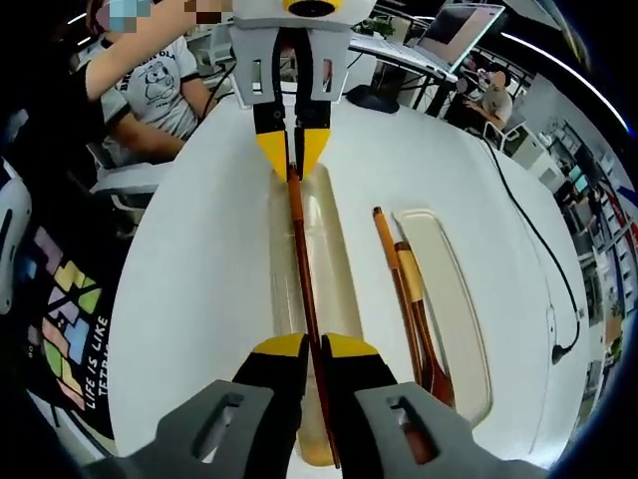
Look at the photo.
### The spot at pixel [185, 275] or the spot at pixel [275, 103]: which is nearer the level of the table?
spot at pixel [185, 275]

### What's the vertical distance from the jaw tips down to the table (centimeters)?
1.6

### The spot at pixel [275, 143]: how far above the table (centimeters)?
5.9

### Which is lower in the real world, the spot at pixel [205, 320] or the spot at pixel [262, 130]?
spot at pixel [205, 320]

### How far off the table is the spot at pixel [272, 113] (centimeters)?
8.0

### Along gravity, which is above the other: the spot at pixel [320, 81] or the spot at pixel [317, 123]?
spot at pixel [320, 81]

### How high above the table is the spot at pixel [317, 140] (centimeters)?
5.8

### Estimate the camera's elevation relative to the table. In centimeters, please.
15.1

